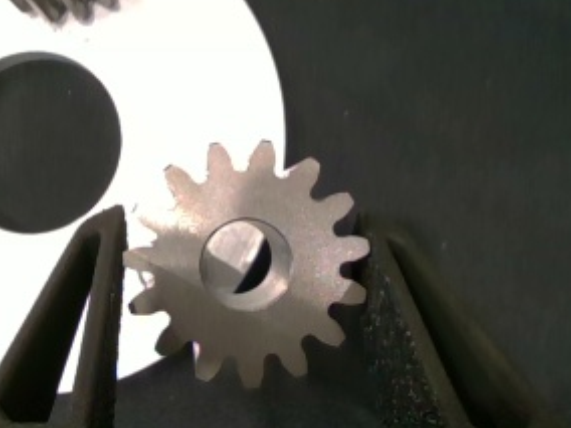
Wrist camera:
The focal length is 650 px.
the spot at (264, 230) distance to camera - 4.4 in.
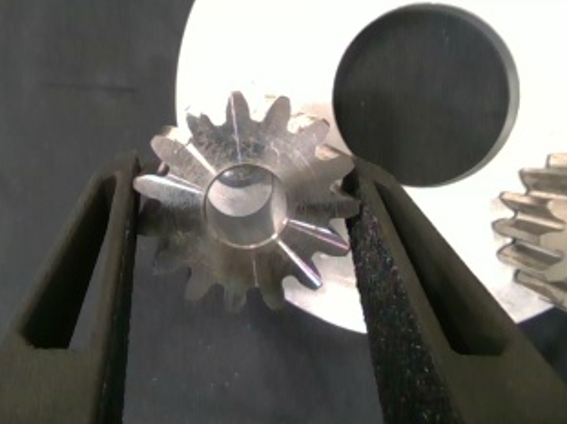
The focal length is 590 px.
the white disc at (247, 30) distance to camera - 6.4 in.
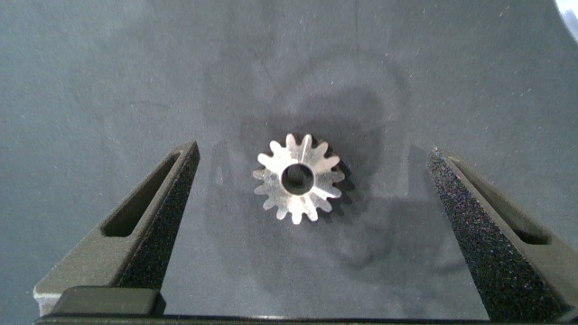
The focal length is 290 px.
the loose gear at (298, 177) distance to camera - 5.8 in.
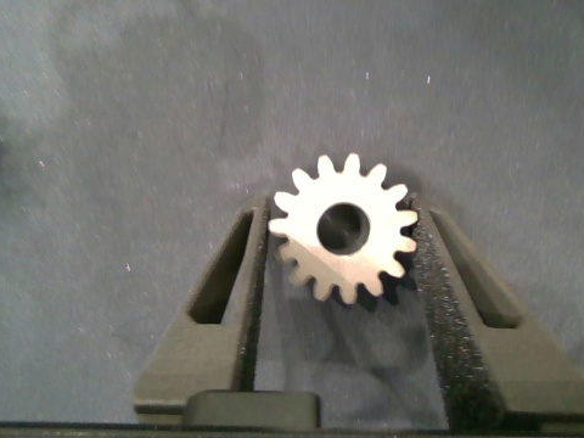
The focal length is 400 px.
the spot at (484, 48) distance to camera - 5.1 in.
